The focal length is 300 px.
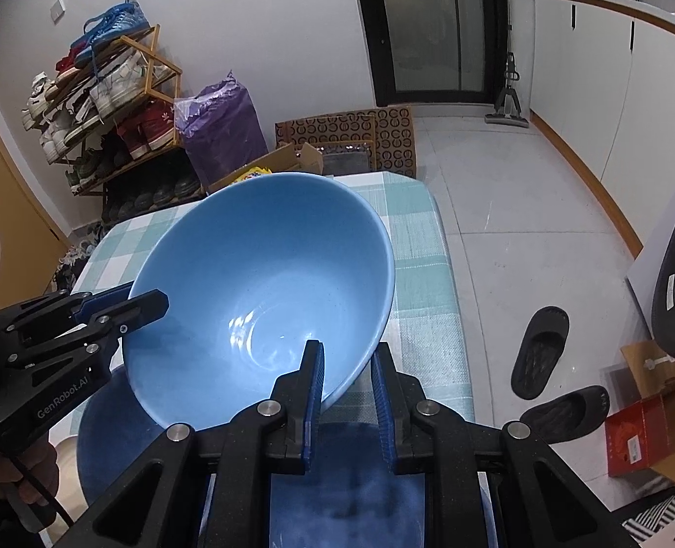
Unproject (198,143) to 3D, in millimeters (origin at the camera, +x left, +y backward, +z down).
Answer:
(402, -744, -377)

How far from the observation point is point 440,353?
261 millimetres

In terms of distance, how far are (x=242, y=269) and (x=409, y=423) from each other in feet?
0.611

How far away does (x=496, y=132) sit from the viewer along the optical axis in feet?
4.396

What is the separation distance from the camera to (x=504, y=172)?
1.112 metres

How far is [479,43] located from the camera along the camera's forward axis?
1136 mm

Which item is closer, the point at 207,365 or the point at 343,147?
the point at 207,365

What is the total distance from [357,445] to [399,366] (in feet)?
0.343

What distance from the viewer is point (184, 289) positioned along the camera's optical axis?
20.2 cm

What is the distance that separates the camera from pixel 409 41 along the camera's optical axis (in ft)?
3.951

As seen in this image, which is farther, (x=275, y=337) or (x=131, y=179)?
(x=131, y=179)

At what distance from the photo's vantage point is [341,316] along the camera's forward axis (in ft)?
0.653

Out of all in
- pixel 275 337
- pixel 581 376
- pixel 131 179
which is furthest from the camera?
pixel 131 179

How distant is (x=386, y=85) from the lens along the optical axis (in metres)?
1.436

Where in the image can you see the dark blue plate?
[346, 507]

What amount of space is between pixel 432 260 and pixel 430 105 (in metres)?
1.552

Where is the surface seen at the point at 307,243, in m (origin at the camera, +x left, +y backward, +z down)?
(0.022, -0.217, -0.022)

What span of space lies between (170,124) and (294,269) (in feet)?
3.036
